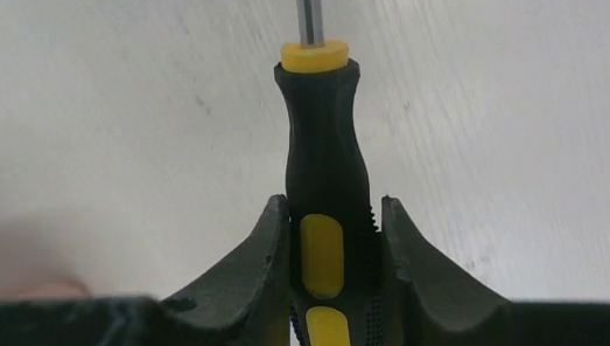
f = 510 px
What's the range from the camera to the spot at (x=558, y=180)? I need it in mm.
about 272 millimetres

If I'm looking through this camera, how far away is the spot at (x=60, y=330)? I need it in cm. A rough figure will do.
about 4 centimetres

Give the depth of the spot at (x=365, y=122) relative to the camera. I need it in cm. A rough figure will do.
about 26 centimetres

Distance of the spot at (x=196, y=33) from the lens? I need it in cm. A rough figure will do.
about 24 centimetres

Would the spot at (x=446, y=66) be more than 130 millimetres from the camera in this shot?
yes

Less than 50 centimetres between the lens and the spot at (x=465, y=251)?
yes

